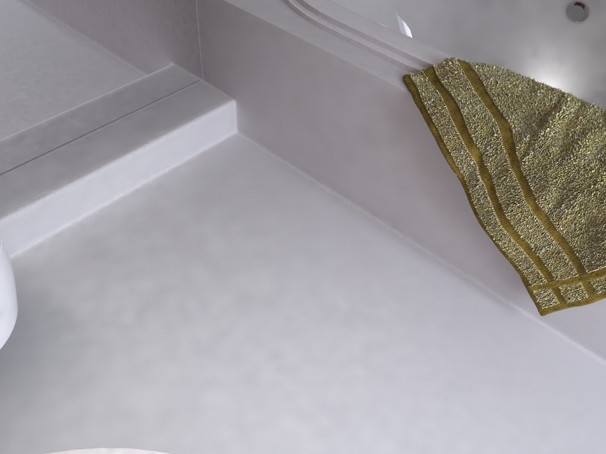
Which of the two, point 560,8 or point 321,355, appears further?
point 560,8

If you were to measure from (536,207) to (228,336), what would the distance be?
783 mm

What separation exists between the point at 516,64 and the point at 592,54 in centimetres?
26

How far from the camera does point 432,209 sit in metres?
1.67

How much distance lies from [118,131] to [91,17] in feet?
1.13

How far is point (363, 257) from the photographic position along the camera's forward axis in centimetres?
174

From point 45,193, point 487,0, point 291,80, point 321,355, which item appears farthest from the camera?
point 487,0

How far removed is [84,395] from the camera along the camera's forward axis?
1.41 m

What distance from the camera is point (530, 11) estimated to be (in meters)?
2.08

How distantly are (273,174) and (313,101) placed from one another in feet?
1.00

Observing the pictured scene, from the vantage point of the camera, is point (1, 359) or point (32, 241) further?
point (32, 241)

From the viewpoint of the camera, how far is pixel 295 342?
1.53m

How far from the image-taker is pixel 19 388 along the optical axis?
4.64 feet

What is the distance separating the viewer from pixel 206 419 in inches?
54.1

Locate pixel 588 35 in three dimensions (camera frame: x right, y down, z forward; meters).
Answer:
(0.92, -0.62, 1.99)

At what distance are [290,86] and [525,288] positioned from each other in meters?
0.86

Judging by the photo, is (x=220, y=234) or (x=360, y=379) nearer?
(x=360, y=379)

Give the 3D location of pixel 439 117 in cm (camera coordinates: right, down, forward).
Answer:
(32, -26, 145)

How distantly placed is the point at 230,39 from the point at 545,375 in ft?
4.24

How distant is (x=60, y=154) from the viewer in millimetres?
1811

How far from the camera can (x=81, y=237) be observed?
5.75 ft

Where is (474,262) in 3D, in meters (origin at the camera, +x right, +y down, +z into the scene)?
(0.46, 0.09, 1.66)

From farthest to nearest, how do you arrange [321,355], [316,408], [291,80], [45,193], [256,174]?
[256,174] > [291,80] > [45,193] > [321,355] > [316,408]
